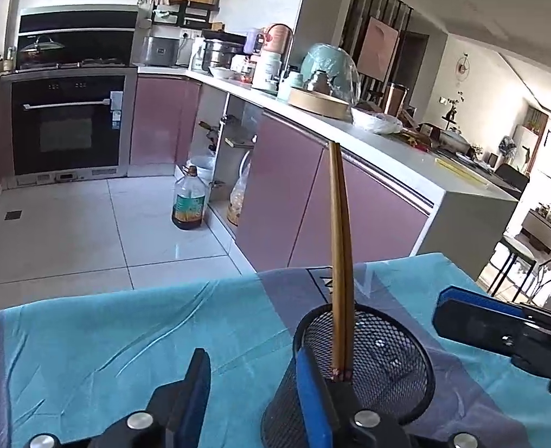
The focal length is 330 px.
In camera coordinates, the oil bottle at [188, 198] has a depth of 1.69 meters.
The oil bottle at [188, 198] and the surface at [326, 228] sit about 0.95 meters from each other.
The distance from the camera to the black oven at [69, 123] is 1.76 meters.
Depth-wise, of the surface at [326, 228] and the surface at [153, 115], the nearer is the surface at [326, 228].
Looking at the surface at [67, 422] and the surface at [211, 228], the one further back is the surface at [211, 228].
